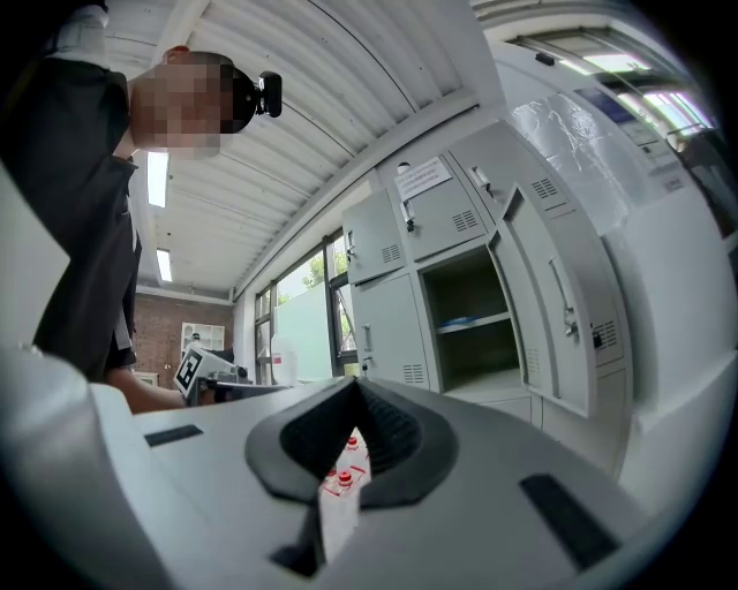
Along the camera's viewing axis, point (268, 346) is 3112 millimeters out.
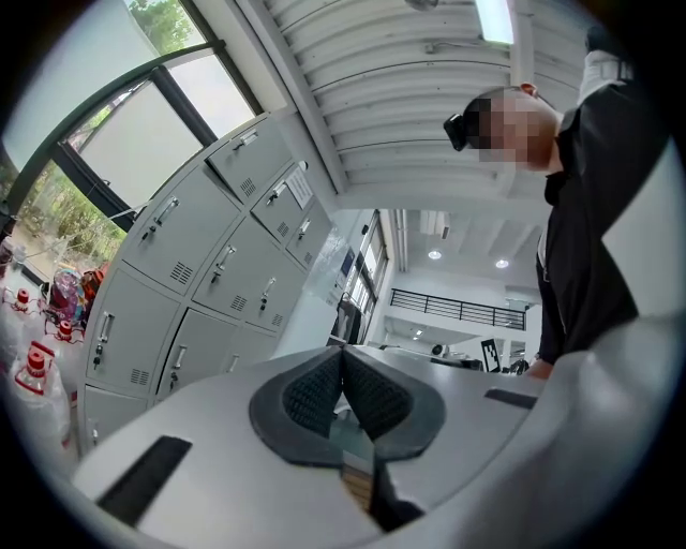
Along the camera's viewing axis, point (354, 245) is 2840 millimeters out.
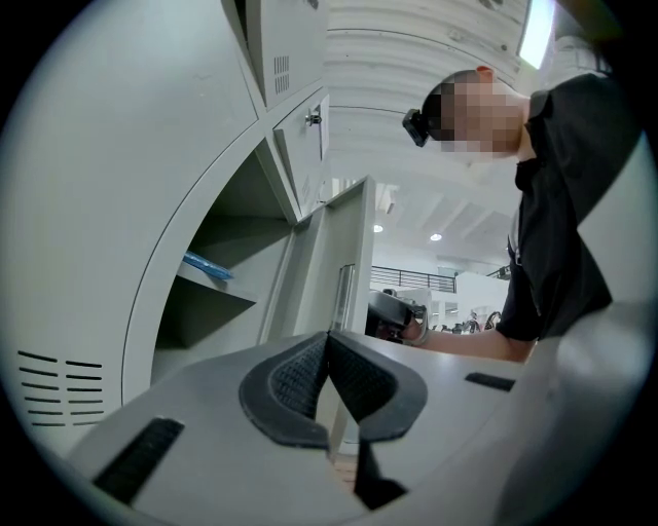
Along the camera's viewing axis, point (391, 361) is 67 millimeters out.
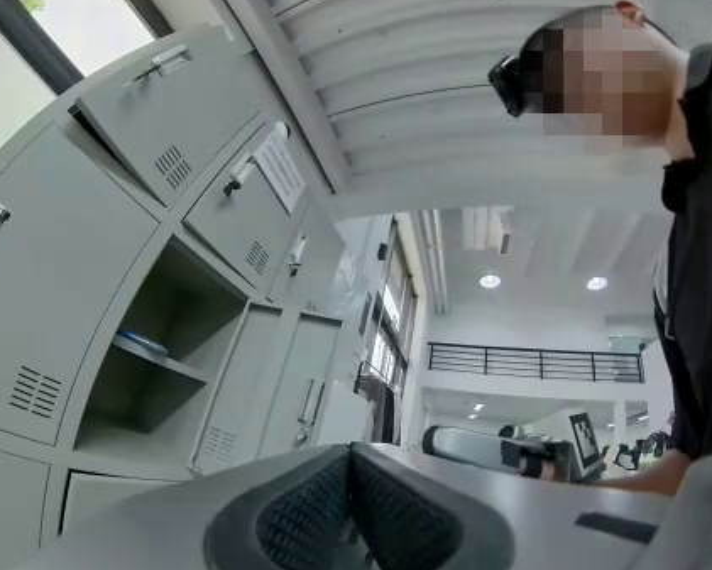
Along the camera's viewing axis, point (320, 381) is 515 millimeters out.
